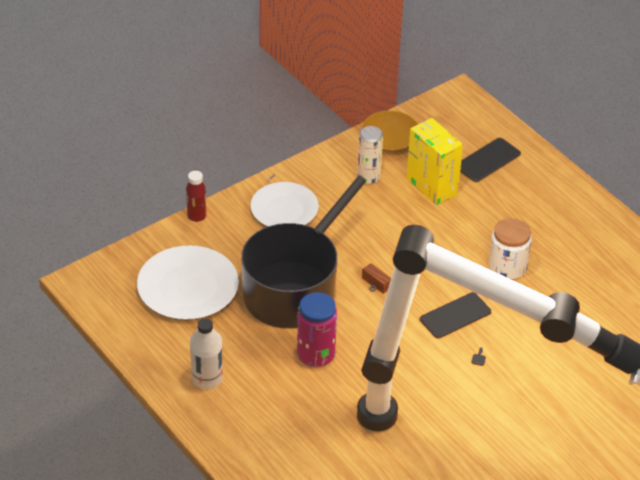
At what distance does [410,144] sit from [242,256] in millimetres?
511

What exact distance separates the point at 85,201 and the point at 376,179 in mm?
1522

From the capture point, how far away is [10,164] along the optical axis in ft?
17.98

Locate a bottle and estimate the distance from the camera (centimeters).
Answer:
[206, 356], 359.1 centimeters

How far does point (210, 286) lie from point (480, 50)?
230.1 centimetres

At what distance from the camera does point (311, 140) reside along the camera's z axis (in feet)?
18.32

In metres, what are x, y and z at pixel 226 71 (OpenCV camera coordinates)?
(-0.298, -0.537, 5.808)

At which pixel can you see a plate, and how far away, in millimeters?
(187, 282), 3864 millimeters

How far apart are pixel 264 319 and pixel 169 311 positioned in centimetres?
19.9

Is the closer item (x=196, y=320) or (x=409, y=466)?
(x=409, y=466)

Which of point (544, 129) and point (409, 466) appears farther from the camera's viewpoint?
point (544, 129)

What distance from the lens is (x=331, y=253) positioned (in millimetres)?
3818

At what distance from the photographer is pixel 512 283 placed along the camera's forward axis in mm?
3249

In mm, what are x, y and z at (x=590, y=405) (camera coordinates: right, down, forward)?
(543, 332, 3654)

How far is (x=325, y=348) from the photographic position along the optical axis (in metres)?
3.67

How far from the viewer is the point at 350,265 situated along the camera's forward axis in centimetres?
391.6

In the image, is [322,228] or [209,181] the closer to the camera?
[322,228]

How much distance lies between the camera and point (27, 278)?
202.63 inches

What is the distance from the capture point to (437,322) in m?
3.79
